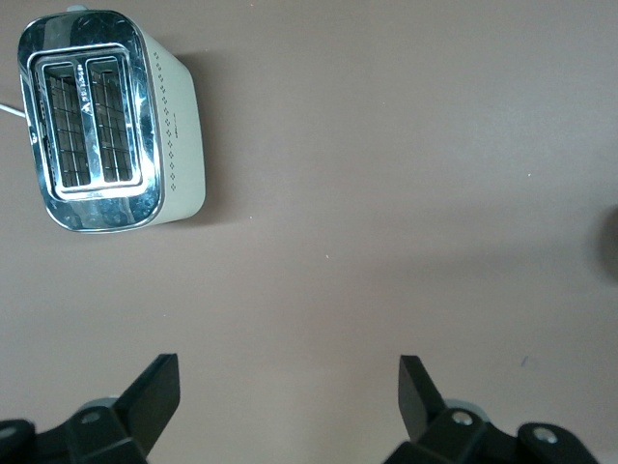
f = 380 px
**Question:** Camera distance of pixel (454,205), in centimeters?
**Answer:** Approximately 59.4 cm

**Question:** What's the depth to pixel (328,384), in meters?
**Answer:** Approximately 0.642 m

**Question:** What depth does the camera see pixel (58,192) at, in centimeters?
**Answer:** Approximately 44.7 cm

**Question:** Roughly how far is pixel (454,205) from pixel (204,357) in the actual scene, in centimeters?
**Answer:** Approximately 49.0 cm

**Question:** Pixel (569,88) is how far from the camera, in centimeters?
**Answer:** Approximately 56.3 cm

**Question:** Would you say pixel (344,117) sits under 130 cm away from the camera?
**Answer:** Yes

